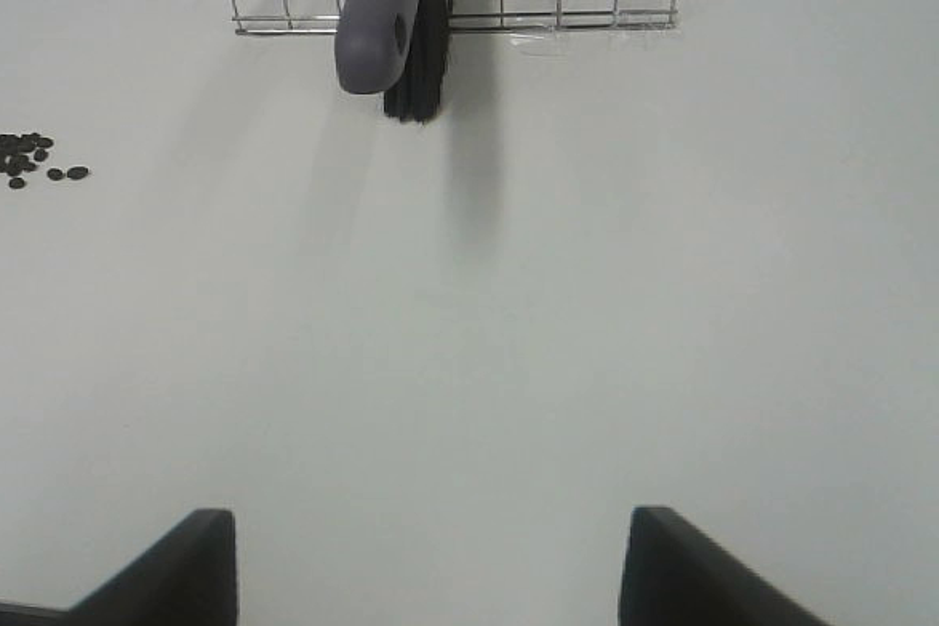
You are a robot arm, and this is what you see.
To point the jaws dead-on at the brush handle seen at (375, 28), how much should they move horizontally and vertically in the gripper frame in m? 0.017 left, then 0.080 up
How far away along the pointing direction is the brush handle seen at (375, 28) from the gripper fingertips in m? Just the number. 0.262
